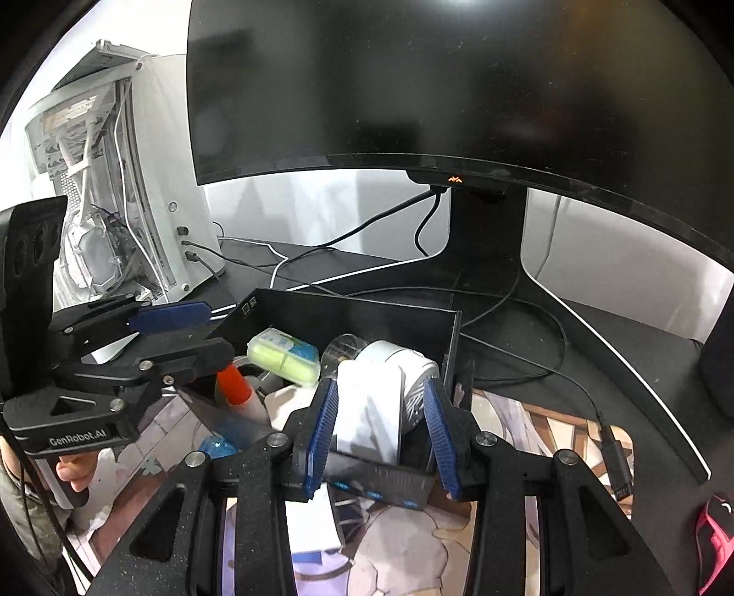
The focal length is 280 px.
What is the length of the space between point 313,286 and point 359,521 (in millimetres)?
261

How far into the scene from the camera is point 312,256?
45.6 centimetres

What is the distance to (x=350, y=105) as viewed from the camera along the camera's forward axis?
5.80 inches

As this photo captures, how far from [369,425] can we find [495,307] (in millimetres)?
197

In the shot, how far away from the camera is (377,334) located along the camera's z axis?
0.718 ft

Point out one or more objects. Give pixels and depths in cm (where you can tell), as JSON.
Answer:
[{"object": "white PC case", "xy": [114, 183]}, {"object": "white flat case", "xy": [367, 408], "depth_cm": 15.5}, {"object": "white roll", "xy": [408, 366], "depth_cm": 16.8}, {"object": "black open box", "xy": [358, 316], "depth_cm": 21.5}, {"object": "red-capped bottle", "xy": [234, 385], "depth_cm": 15.1}, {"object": "green earplug case", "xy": [283, 355], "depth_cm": 18.0}]

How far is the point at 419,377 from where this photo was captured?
166 millimetres

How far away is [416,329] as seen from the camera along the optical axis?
20.5cm

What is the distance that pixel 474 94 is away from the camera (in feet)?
0.37

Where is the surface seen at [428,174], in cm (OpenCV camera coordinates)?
(2.9, -8.9, 15.7)

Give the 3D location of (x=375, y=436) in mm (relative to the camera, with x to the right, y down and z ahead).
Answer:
(-3, 68, 151)

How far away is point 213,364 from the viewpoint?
12.4cm

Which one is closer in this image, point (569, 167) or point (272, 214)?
point (569, 167)

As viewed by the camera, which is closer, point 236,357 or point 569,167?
point 569,167

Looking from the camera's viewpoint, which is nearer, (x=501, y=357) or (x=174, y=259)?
(x=501, y=357)

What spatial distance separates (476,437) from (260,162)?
0.26 m

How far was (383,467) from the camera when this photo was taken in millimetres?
110

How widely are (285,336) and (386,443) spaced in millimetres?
114
